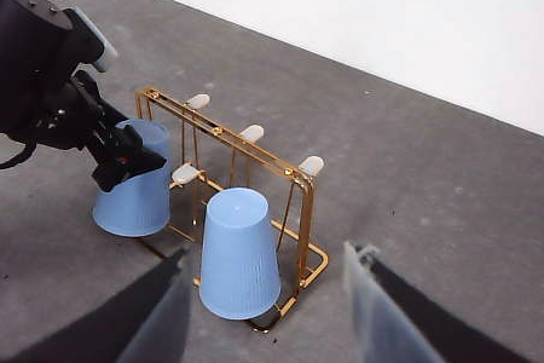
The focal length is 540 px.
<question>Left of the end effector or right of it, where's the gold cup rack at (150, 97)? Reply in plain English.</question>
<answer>Left, as far as I can tell.</answer>
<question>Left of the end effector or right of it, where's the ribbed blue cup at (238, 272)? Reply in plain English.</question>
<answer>Left, as far as I can tell.</answer>
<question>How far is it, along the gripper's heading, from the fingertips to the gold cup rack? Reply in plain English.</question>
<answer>Roughly 40.9 cm.</answer>
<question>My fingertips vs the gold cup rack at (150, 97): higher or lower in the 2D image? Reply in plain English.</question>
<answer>The fingertips are lower in the 2D image.</answer>
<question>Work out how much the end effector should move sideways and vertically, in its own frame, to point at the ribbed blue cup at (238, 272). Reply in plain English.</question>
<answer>Aligning the claw with the ribbed blue cup at (238, 272) in the gripper's own frame takes 3.5 cm left and 20.3 cm down.</answer>
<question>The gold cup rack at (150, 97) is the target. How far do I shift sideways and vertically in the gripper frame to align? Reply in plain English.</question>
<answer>To line the gripper up with the gold cup rack at (150, 97) in its own frame, it should move 12.6 cm left and 6.9 cm down.</answer>
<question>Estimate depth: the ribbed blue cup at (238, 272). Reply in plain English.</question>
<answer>The ribbed blue cup at (238, 272) sits about 48.9 cm away.</answer>
